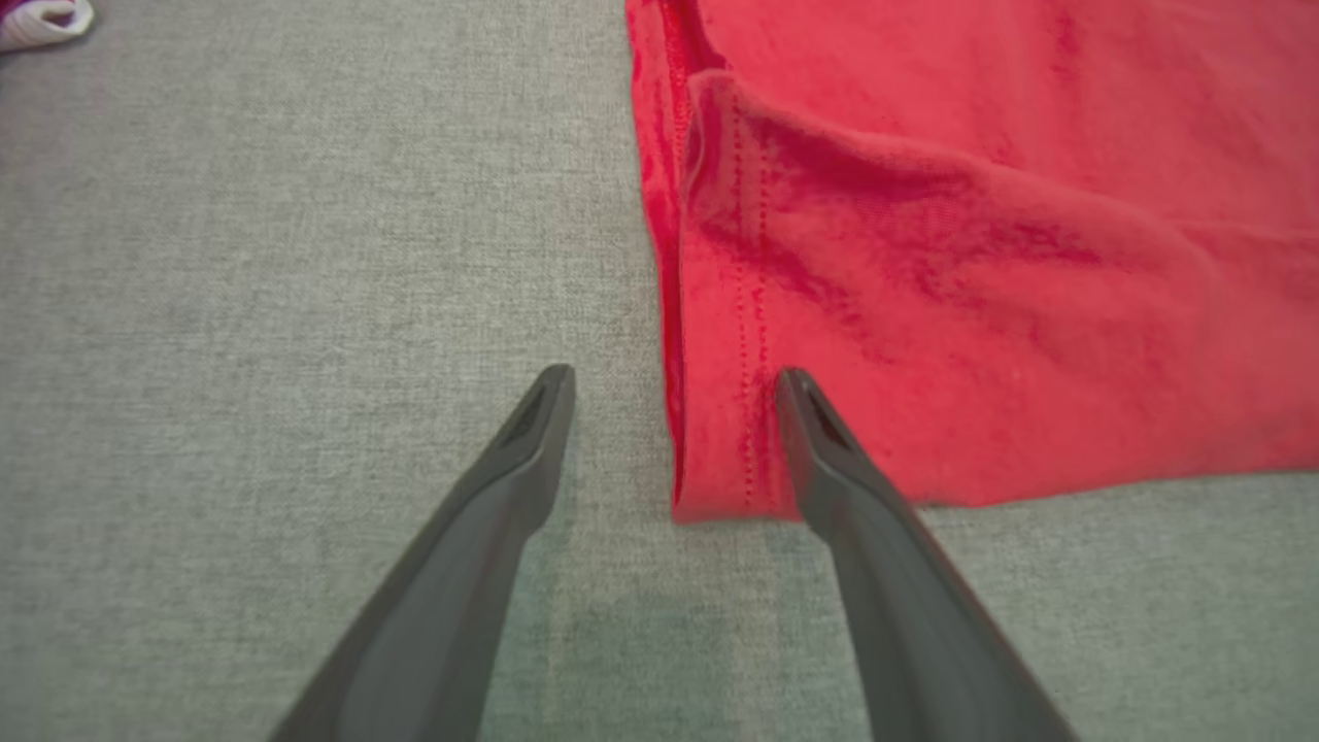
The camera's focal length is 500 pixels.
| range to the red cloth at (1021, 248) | 124 millimeters |
